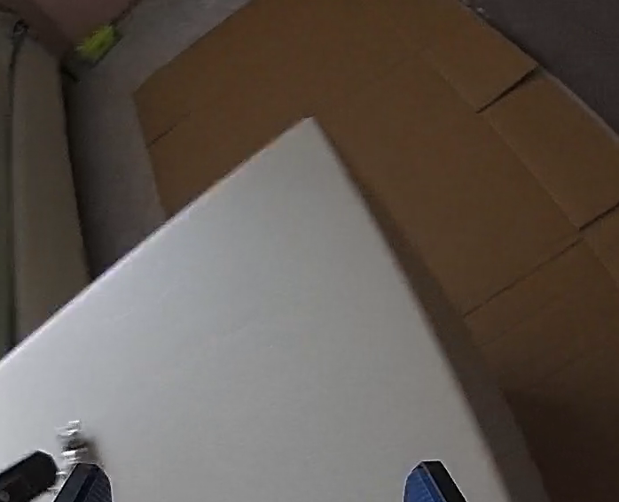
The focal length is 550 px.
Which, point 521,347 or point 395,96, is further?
point 395,96

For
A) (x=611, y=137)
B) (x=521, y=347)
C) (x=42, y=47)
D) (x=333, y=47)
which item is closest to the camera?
(x=521, y=347)

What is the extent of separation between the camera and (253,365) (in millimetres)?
235

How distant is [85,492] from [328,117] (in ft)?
2.816

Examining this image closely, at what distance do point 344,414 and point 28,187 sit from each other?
0.858m

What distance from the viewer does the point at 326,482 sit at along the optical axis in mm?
195

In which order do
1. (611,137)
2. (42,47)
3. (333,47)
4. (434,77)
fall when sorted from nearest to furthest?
(611,137)
(434,77)
(333,47)
(42,47)

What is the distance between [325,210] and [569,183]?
0.522 meters

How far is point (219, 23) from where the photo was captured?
1214 mm

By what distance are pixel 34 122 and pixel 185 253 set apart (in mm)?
962

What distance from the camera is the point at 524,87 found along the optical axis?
0.743 m

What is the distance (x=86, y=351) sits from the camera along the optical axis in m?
0.296

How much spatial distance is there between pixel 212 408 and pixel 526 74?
72.0 cm

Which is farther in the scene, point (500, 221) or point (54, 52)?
point (54, 52)

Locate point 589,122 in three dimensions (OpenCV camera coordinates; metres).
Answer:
(0.384, -0.187, 0.670)

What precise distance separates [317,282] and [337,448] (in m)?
0.071

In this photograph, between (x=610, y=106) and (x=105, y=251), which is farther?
(x=105, y=251)

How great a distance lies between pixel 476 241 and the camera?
0.676 meters

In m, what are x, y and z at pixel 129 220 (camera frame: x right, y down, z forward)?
(-0.354, -0.066, 1.050)

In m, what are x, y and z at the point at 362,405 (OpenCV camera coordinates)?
(0.021, 0.058, 0.201)

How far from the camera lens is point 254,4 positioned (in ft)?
3.878

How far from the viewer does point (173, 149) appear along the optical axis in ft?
3.544

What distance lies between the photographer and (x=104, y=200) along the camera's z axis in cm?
112.8
